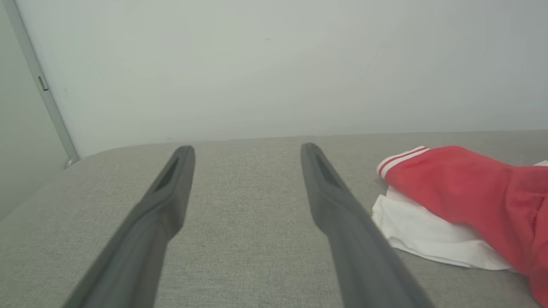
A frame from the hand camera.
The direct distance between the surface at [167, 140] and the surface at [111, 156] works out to 22 centimetres.
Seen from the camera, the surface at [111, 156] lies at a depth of 47 centimetres.
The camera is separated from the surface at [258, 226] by 29 centimetres.
